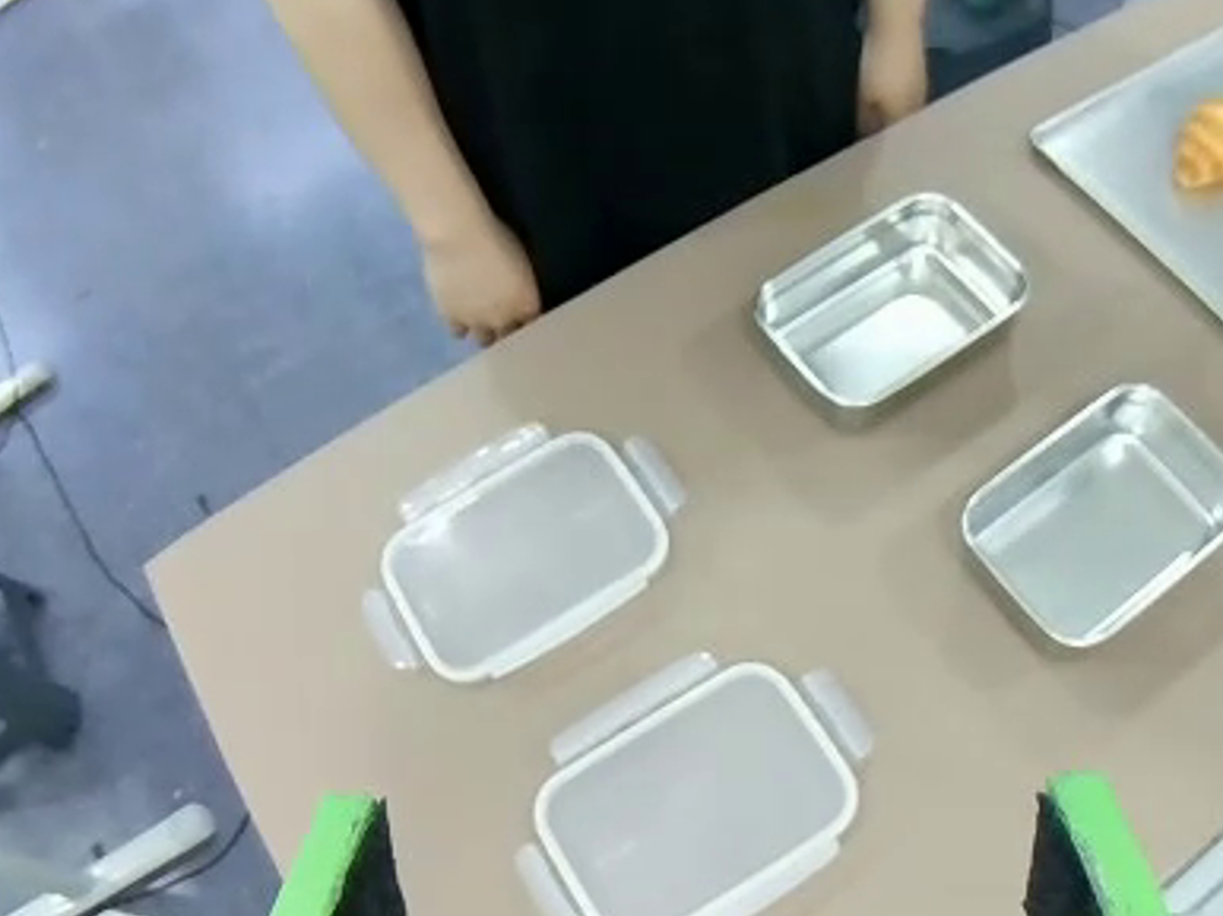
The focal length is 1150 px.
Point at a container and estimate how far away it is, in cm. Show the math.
Location: (521, 543)
Opposite edges: (376, 634), (664, 461)
Span in the image = √((664 - 376)² + (634 - 461)²) = 336 px
Physical span ≈ 23.6 cm
Depth = focal length · physical span / span in the image = 1150 · 23.6 / 336 = 80.8 cm
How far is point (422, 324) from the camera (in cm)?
199.8
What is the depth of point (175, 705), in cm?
172.5
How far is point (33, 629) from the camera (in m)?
1.79
